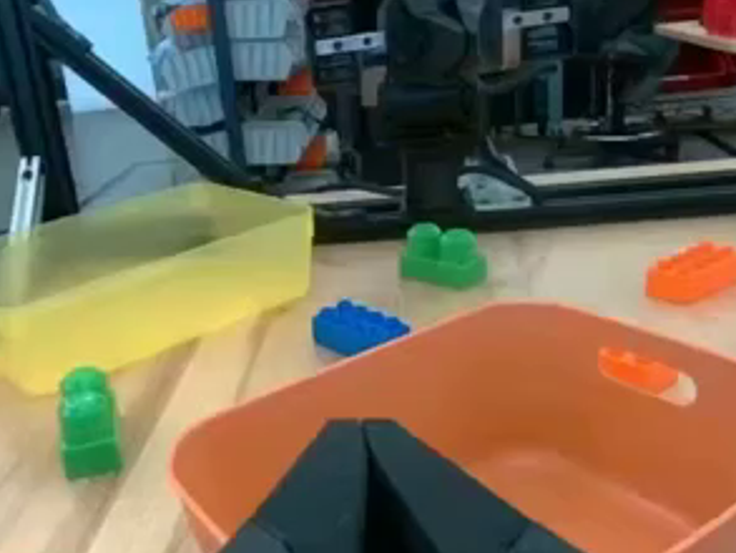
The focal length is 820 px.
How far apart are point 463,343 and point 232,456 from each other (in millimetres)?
122

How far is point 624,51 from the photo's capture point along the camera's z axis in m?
3.664

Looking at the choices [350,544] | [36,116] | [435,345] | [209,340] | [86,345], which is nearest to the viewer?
[350,544]

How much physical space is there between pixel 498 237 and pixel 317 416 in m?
0.395

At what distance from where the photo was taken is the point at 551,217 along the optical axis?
735 millimetres

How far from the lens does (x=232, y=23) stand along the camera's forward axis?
2847 millimetres

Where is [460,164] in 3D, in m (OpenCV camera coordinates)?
(0.079, -0.097, 0.727)

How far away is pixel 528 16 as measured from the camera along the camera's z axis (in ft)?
1.848

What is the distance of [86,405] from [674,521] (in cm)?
28.7

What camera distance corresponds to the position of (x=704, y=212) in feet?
2.373

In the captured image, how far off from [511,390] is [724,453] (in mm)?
107

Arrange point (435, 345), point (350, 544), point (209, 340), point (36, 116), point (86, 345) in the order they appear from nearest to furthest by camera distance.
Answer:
point (350, 544), point (435, 345), point (86, 345), point (209, 340), point (36, 116)

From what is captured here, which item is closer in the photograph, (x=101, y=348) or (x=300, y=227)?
(x=101, y=348)

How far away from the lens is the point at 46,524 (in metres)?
0.378

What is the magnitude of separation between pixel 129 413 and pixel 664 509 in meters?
0.300

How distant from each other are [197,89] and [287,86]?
474 millimetres

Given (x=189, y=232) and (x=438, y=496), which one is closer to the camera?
(x=438, y=496)

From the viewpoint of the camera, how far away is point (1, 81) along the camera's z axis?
0.711 m

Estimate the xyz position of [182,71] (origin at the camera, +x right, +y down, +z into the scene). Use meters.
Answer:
(-0.675, -0.736, 2.889)

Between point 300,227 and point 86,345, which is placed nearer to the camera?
point 86,345

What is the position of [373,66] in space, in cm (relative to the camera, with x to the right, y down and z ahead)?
(0.2, -14.5, 57.1)

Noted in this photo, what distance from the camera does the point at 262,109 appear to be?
3.100 metres

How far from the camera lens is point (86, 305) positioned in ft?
1.673
